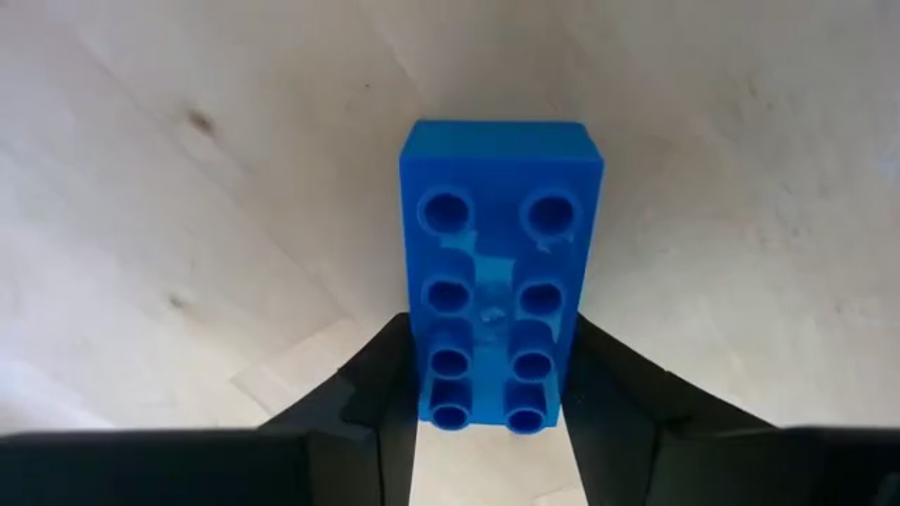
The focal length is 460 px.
> Grasp planning: width of the blue studded plastic brick?
1) 3 cm 2) 6 cm
1)
> nearer the camera? the blue studded plastic brick or the wooden bench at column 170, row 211
1) the wooden bench 2) the blue studded plastic brick
2)
> How long is the blue studded plastic brick, measured along its longest visible side?
1) 7 cm 2) 3 cm
1)
